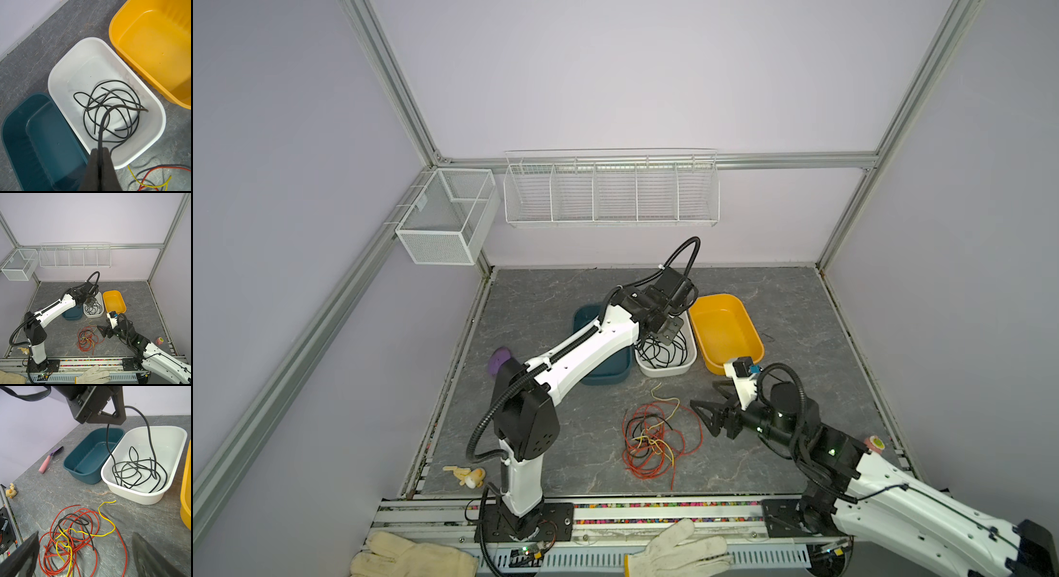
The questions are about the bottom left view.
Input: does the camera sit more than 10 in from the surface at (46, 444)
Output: yes
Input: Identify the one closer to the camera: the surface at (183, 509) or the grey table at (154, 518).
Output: the surface at (183, 509)
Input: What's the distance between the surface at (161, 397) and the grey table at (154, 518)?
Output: 20 in
